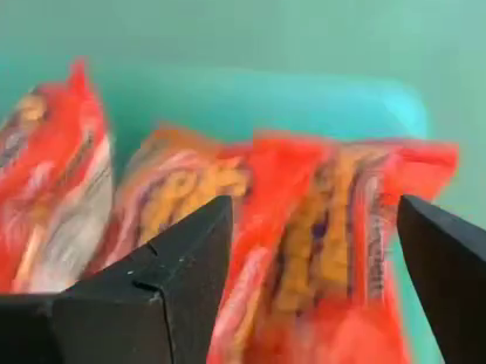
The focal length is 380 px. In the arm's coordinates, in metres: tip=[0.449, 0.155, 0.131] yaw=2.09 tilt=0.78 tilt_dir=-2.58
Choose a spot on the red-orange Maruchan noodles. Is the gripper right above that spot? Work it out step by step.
Red-orange Maruchan noodles: at (302, 237)
Spot straight below the gripper: (321, 254)
Gap right in the image ≈ -0.008 m
Gap up in the image ≈ 0.009 m
Image right, in the arm's axes = (cos(yaw), sin(yaw)) = (cos(2.09), sin(2.09)) = (-0.496, 0.868)
Image up, in the arm's axes = (-sin(yaw), cos(yaw)) = (-0.868, -0.496)
Move = gap right × image right + gap up × image up = -0.008 × (-0.496, 0.868) + 0.009 × (-0.868, -0.496) = (-0.004, -0.011) m
Target = tip + move = (0.449, 0.155) + (-0.004, -0.011) = (0.445, 0.144) m
Distance to move = √((-0.004)² + (-0.011)²) = 0.012 m
Lined up (within 0.02 m)? 0.012 < 0.02, so yes
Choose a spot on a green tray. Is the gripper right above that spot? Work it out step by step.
Green tray: at (268, 101)
Spot straight below the gripper: (321, 254)
Gap right in the image ≈ -0.025 m
Gap up in the image ≈ 0.083 m
Image right, in the arm's axes = (cos(yaw), sin(yaw)) = (cos(2.09), sin(2.09)) = (-0.496, 0.868)
Image up, in the arm's axes = (-sin(yaw), cos(yaw)) = (-0.868, -0.496)
Move = gap right × image right + gap up × image up = -0.025 × (-0.496, 0.868) + 0.083 × (-0.868, -0.496) = (-0.060, -0.063) m
Target = tip + move = (0.449, 0.155) + (-0.060, -0.063) = (0.389, 0.092) m
Distance to move = √((-0.060)² + (-0.063)²) = 0.087 m
Lined up (within 0.02 m)? 0.087 ≥ 0.02, so no
